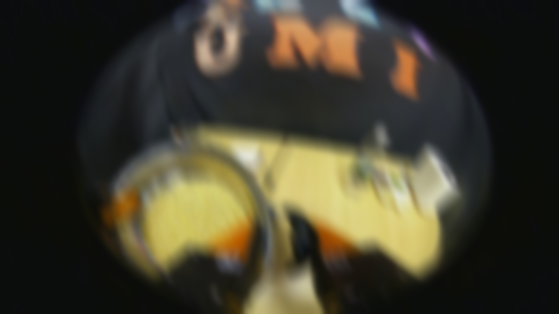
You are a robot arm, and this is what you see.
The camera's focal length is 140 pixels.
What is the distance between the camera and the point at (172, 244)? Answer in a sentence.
The point at (172, 244) appears at a camera distance of 13.7 cm.
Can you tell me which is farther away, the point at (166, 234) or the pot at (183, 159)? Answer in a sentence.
Comparing how far the point at (166, 234) and the pot at (183, 159) are from the camera, the farther is the pot at (183, 159).
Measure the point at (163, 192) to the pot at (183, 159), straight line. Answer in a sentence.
The Euclidean distance from the point at (163, 192) to the pot at (183, 159) measures 8.2 cm.
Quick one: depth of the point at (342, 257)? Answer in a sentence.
The distance between the lens and the point at (342, 257) is 6.3 cm.
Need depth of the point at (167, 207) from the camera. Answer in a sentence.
The z-distance from the camera to the point at (167, 207) is 17.8 cm.
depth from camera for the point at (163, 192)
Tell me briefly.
The depth of the point at (163, 192) is 19.9 cm.
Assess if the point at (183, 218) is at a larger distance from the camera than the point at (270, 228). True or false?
true
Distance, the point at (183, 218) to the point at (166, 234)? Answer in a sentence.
The point at (166, 234) lies at a distance from the point at (183, 218) of about 4.6 cm.
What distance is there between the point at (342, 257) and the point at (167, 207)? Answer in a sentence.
The vector from the point at (342, 257) to the point at (167, 207) has a length of 24.8 cm.
